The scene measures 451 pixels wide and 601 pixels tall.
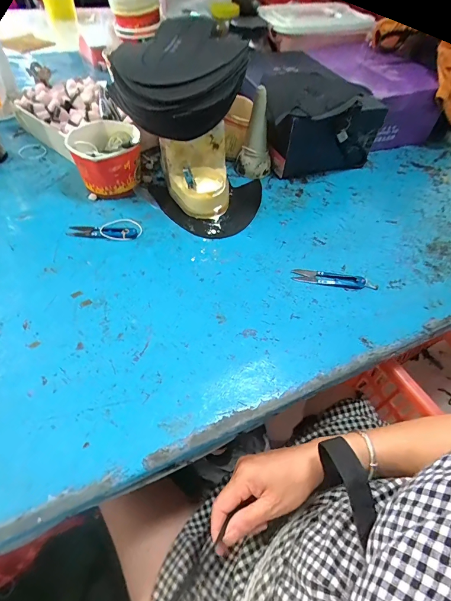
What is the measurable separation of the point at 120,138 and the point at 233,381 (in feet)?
1.559

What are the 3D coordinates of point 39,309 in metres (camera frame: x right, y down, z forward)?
(-0.239, 0.011, 0.428)

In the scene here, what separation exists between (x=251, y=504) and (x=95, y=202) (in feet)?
1.661

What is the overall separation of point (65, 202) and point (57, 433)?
0.396m

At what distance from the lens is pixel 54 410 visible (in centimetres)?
35.4

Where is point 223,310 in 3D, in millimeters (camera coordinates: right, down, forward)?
(-3, 13, 448)

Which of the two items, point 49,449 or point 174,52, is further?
point 174,52

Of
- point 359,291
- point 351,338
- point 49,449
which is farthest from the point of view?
point 359,291

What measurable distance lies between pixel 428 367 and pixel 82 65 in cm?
130.9

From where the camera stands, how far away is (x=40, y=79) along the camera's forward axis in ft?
2.317

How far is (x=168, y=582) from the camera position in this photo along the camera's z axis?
38.2 cm

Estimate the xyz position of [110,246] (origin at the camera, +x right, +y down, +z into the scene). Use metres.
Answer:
(-0.174, -0.082, 0.506)

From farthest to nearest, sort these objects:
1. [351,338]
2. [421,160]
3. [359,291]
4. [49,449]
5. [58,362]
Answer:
1. [421,160]
2. [359,291]
3. [351,338]
4. [58,362]
5. [49,449]

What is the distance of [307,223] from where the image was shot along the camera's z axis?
577mm

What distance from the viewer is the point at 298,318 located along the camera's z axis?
0.448 metres

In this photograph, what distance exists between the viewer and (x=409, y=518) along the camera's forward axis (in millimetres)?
233

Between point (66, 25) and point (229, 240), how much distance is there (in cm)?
137.5

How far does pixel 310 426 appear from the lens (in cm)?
49.3

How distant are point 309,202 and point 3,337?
1.727ft

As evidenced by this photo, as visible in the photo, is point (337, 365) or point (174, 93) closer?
point (337, 365)

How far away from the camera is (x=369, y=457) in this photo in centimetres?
35.8

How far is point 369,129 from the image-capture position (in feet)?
2.246

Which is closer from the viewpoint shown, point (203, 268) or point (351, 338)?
point (351, 338)
